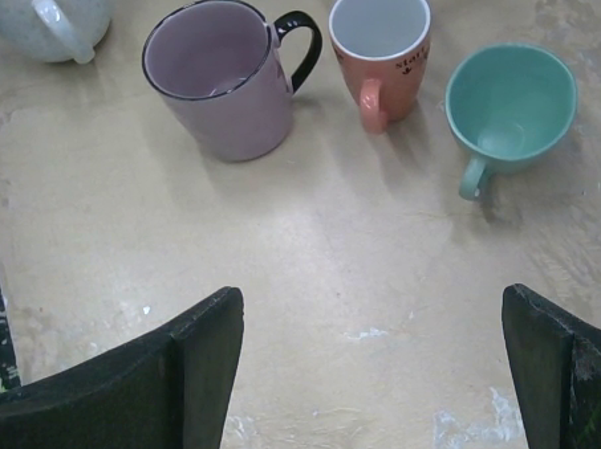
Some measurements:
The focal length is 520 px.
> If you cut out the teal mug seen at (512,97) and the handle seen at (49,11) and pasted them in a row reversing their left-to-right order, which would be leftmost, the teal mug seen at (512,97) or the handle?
the teal mug
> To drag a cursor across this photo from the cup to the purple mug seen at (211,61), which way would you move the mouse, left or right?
left
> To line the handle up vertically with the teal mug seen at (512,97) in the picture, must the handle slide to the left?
no
